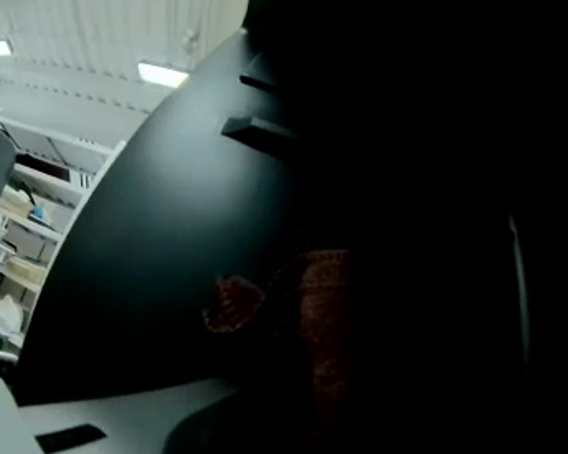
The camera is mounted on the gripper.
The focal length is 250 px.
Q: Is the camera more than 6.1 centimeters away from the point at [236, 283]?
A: Yes
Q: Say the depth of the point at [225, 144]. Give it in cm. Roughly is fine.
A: 16 centimeters
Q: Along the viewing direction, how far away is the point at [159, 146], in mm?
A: 158 millimeters
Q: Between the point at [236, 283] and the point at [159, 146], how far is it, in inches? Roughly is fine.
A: 4 inches
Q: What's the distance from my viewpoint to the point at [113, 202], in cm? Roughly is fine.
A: 14 centimeters
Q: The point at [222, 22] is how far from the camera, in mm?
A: 1825 millimeters
